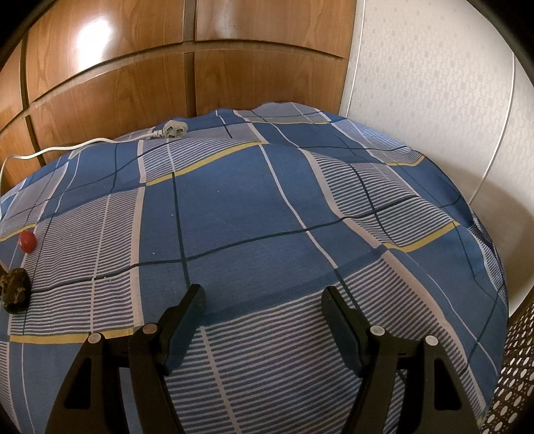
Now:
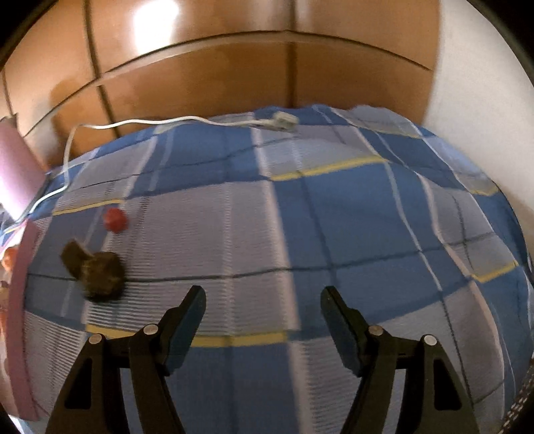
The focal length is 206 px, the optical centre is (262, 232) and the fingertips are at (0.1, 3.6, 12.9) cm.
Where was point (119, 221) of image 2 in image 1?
[30, 242]
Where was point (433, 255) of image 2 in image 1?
[325, 231]
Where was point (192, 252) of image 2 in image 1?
[73, 260]
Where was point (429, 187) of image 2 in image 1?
[317, 160]
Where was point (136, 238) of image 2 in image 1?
[41, 255]
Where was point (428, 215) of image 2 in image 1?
[316, 189]
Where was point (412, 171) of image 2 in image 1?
[298, 149]
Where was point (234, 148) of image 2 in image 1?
[123, 161]
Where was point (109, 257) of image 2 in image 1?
[19, 272]
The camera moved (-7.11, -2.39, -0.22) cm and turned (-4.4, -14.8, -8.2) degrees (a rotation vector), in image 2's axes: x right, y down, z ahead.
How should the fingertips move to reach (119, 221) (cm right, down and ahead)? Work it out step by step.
In image 1: (30, 242)
Lens distortion: too large to triangulate
Estimated depth ~ 17.4 cm
Right of the camera ~ -14.7 cm
Down from the camera ~ -1.1 cm
From the fingertips = (right, down, depth) - fingertips = (-14.7, -1.1, 17.4) - (0.1, 3.6, 12.9) = (-14.8, -4.7, 4.5) cm
Would closing now pinch that exact spot? no
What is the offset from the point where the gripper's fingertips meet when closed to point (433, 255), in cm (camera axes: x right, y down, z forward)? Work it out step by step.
In image 1: (325, 231)
Lens distortion: too large to triangulate
Estimated depth ~ 14.4 cm
Right of the camera ~ 16.2 cm
Down from the camera ~ 2.1 cm
From the fingertips = (right, down, depth) - fingertips = (16.2, 2.1, 14.4) - (0.1, 3.6, 12.9) = (16.1, -1.5, 1.5) cm
Would closing now pinch that exact spot? no
